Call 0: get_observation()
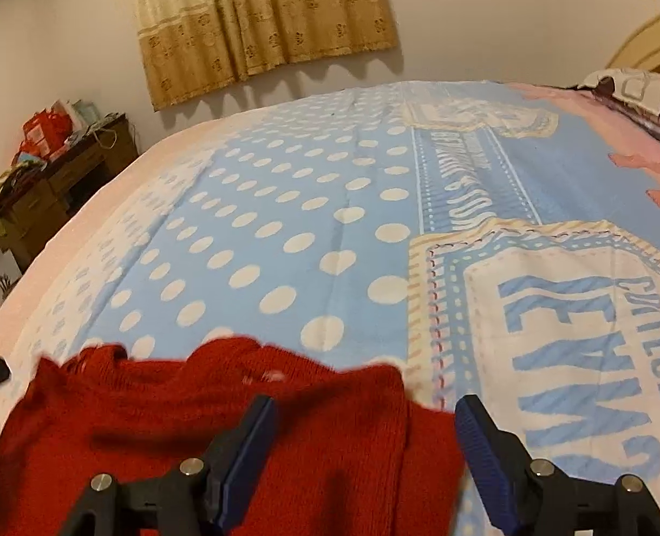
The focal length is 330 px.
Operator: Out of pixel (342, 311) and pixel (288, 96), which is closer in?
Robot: Pixel (342, 311)
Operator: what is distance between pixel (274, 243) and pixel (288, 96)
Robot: 180.9 centimeters
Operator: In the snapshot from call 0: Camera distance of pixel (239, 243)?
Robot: 35.7 centimeters
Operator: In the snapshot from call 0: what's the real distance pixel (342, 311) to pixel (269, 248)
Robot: 12.5 centimeters
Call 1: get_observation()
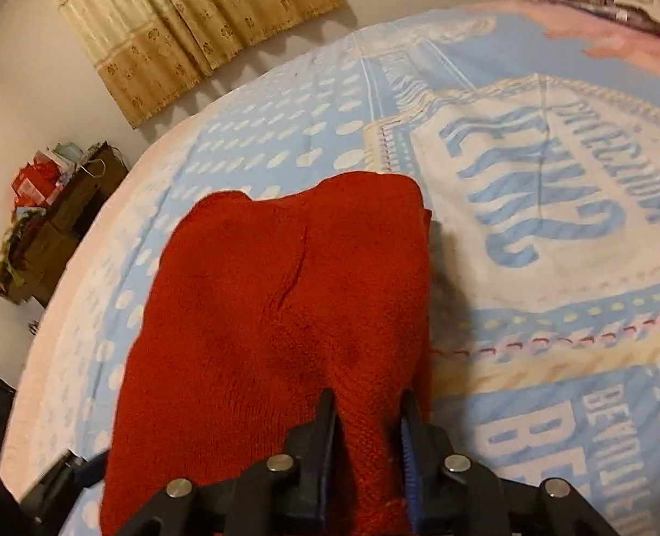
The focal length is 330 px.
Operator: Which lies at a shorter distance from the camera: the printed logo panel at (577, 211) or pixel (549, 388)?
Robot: Pixel (549, 388)
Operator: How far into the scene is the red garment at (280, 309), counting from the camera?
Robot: 14.6 centimeters
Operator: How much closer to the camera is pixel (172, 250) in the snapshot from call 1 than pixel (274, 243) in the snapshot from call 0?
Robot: 9.5 centimeters
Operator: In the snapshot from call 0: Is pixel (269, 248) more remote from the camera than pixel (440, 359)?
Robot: Yes
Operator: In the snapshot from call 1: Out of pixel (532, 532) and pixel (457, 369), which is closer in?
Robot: Pixel (532, 532)
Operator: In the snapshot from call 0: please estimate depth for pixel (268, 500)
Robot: 13.0 centimeters
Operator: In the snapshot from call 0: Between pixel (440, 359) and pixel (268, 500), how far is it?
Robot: 13.0 centimeters
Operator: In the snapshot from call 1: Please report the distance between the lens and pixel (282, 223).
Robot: 19.6 centimeters
